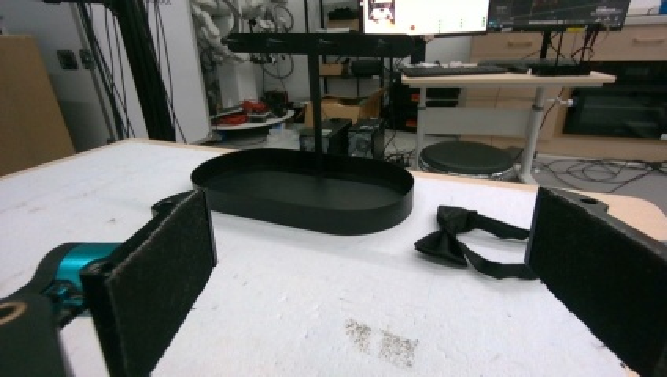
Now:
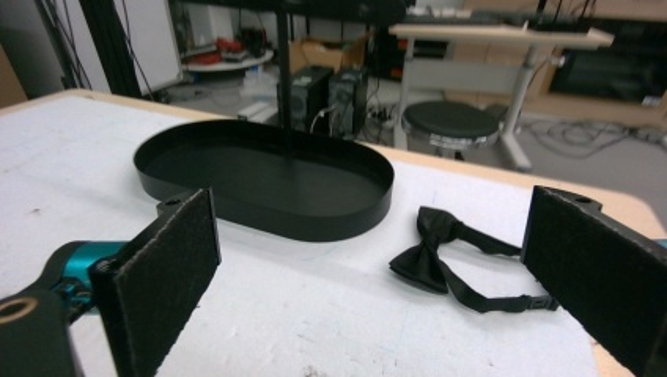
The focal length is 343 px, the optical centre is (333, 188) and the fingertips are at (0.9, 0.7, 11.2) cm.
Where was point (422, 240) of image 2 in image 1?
[442, 227]
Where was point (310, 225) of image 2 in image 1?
[342, 219]
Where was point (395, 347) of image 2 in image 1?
[424, 305]
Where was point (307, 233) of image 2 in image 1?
[340, 227]
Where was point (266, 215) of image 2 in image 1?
[305, 213]
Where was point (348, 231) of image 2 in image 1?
[376, 225]
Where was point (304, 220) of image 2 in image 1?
[335, 215]
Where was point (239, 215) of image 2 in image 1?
[281, 218]
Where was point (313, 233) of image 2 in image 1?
[345, 227]
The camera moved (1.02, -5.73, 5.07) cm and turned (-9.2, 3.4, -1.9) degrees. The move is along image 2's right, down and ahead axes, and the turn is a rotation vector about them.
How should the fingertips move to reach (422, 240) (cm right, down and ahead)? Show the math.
Match in image 1: (442, 227)
Lens distortion: small
Without the rotation = (442, 227) rotated by (9.2, -3.4, 1.9) degrees = (419, 175)
Parallax in y = 175 − 240 = -65 px
Pixels from centre = 175 − 188 = -13 px
Depth = (focal length × move down − pixels from centre × move ahead) / parallax = (343 × (-5.73) − (-13) × 5.07) / (-65) = (-1965.39 − (-65.91)) / (-65) = -1899.48 / (-65) = 29.2 cm
Right of the camera = (x − centre x) × depth / focal length = (422 − 333) × 29.2 / 343 = 7.6 cm
Down from the camera = (y − centre y) × depth / focal length = (240 − 188) × 29.2 / 343 = 4.4 cm
Offset = (right, down, depth) − fingertips = (7.6, 4.4, 29.2) − (0.9, 0.7, 11.2) = (6.7, 3.7, 18.0) cm
Between the fingers? no
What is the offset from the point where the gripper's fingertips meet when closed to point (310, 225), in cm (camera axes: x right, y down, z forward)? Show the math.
Match in image 1: (342, 219)
Lens distortion: small
Without the rotation = (342, 219) rotated by (9.2, -3.4, 1.9) degrees = (321, 164)
Parallax in y = 164 − 225 = -61 px
Pixels from centre = 164 − 188 = -24 px
Depth = (focal length × move down − pixels from centre × move ahead) / parallax = (343 × (-5.73) − (-24) × 5.07) / (-61) = (-1965.39 − (-121.68)) / (-61) = -1843.71 / (-61) = 30.2 cm
Right of the camera = (x − centre x) × depth / focal length = (310 − 333) × 30.2 / 343 = -2.0 cm
Down from the camera = (y − centre y) × depth / focal length = (225 − 188) × 30.2 / 343 = 3.3 cm
Offset = (right, down, depth) − fingertips = (-2.0, 3.3, 30.2) − (0.9, 0.7, 11.2) = (-2.9, 2.6, 19.0) cm
Between the fingers? no
